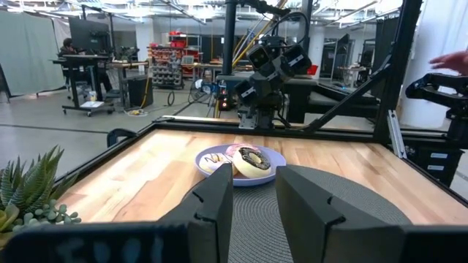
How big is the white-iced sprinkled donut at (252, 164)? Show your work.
Physical size ≈ 7.5 cm
Edge pixels: (234, 157), (270, 170)
Size in pixels = √((270 - 234)² + (170 - 157)²) = 38 px
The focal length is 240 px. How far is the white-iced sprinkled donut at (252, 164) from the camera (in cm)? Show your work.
Depth = focal length × physical size / size in pixels = 240 × 7.5 / 38 = 47.4 cm
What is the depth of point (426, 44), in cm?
243.1
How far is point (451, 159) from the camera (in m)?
0.663
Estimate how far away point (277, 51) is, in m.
0.592
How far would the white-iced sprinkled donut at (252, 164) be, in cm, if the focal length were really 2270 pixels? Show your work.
Depth = focal length × physical size / size in pixels = 2270 × 7.5 / 38 = 448.0 cm
